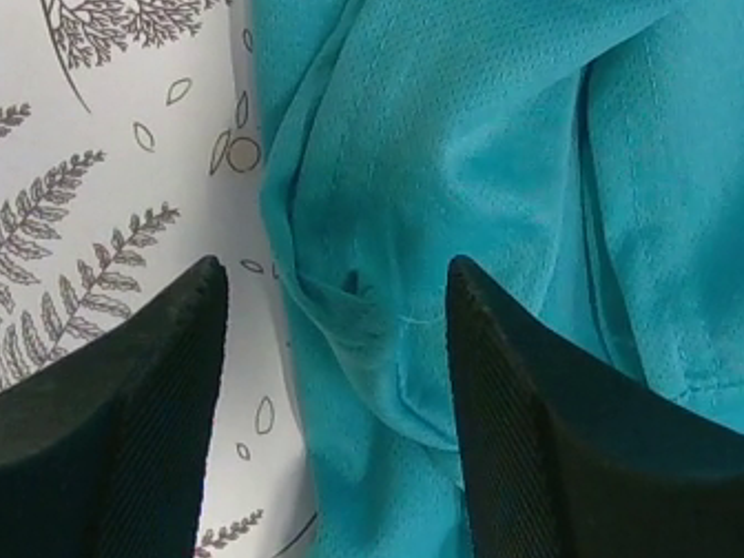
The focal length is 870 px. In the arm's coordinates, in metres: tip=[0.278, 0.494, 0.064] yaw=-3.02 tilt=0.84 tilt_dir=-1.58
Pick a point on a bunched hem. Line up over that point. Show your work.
Bunched hem: at (375, 331)
Spot straight below the gripper: (321, 259)
Error right in the picture ≈ 0.008 m
Error up in the picture ≈ -0.013 m
Picture right, in the arm's axes = (cos(yaw), sin(yaw)) = (cos(-3.02), sin(-3.02)) = (-0.993, -0.121)
Picture up, in the arm's axes = (-sin(yaw), cos(yaw)) = (0.121, -0.993)
Move = error right × picture right + error up × picture up = 0.008 × (-0.993, -0.121) + (-0.013) × (0.121, -0.993) = (-0.010, 0.012) m
Goal = tip + move = (0.278, 0.494) + (-0.010, 0.012) = (0.268, 0.506) m
Distance to move = √((-0.010)² + 0.012²) = 0.016 m
Already lined up (within 0.02 m)? 0.016 < 0.02, so yes
